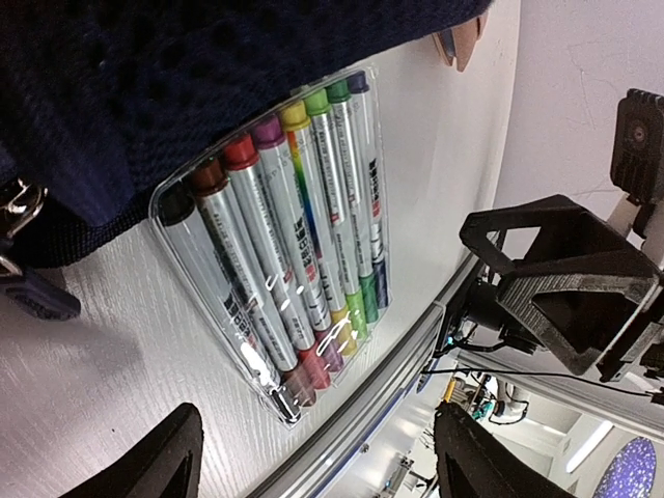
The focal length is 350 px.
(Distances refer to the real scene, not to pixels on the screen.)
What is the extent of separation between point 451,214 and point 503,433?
5673mm

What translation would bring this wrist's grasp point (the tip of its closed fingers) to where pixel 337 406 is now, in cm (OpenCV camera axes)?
(1.1, 7.6, 16.2)

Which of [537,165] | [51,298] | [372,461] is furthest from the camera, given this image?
[537,165]

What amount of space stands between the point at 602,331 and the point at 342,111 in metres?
0.157

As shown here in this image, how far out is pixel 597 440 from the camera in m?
3.144

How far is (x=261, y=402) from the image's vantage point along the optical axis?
161 mm

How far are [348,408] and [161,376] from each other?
195 millimetres

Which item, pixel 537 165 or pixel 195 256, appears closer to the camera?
pixel 195 256

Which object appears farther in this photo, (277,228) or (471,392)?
(471,392)

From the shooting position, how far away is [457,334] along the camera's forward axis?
49.1 centimetres

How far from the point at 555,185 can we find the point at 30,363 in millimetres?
656

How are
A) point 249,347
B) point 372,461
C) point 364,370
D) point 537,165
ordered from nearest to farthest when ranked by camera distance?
point 249,347
point 364,370
point 372,461
point 537,165

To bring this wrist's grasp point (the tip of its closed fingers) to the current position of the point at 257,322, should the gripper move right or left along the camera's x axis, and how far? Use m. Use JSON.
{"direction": "left", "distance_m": 0.024}

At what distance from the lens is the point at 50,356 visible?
0.072 meters

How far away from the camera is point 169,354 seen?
0.353ft

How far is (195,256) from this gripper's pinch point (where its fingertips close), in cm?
6.1

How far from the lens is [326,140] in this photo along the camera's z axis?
0.123 metres

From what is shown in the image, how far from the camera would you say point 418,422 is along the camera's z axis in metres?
0.644

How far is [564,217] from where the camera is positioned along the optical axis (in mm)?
169

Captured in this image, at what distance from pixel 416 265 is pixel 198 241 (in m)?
0.225

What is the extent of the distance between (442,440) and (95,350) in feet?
0.339

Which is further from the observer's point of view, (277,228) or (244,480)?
(244,480)

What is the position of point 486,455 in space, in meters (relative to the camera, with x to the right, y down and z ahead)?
(0.036, 0.048, 0.064)

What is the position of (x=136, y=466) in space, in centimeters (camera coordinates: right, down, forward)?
(-3.9, 4.7, 5.7)

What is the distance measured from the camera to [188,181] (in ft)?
0.285

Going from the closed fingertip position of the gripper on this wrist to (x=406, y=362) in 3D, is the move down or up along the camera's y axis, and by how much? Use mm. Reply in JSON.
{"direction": "down", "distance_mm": 68}

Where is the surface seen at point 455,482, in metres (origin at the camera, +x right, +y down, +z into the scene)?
(0.036, 0.065, 0.076)
